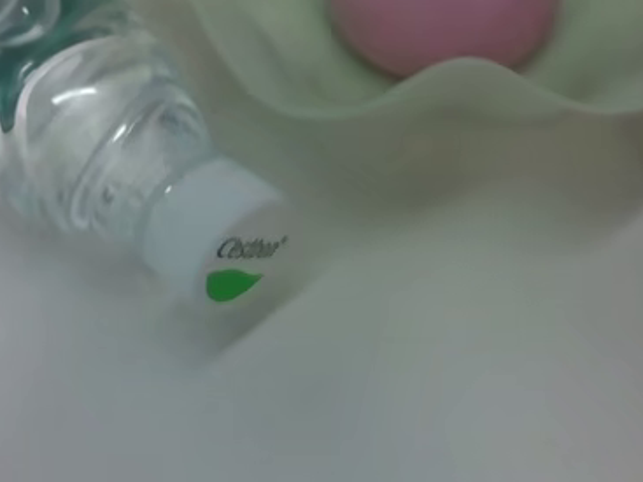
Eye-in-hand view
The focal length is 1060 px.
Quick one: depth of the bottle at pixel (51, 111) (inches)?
It's 9.4 in away.
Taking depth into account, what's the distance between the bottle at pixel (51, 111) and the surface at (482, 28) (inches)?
Around 4.2 in, point to point.
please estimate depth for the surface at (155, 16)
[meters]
It's 0.319 m away.
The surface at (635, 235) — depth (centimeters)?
The camera is 26.9 cm from the surface at (635, 235).
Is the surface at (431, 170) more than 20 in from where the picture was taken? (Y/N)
N
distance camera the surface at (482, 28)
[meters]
0.269 m or so.
